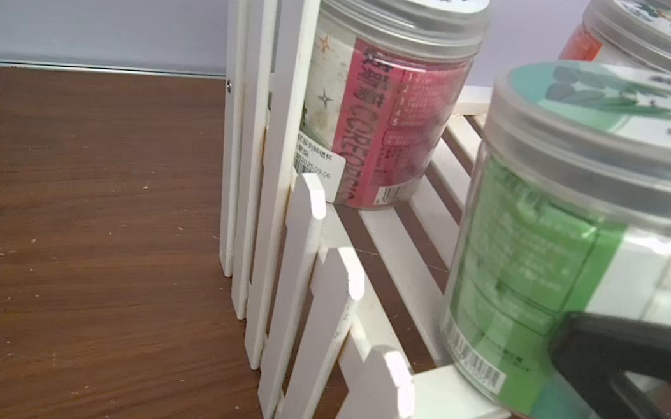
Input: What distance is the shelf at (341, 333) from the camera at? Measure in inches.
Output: 5.6
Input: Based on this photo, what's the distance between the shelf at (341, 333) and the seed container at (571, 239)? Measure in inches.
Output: 3.0
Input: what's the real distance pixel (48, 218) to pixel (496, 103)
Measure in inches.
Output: 13.2
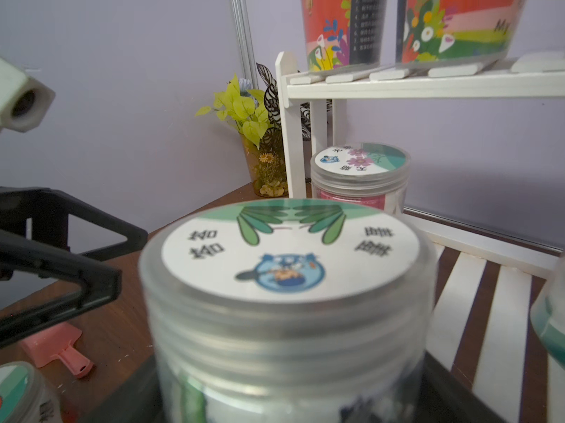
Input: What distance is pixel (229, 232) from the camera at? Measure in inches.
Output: 2.9
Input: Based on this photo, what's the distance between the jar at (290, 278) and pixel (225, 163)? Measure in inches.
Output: 28.0
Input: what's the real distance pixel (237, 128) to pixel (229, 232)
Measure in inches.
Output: 23.5
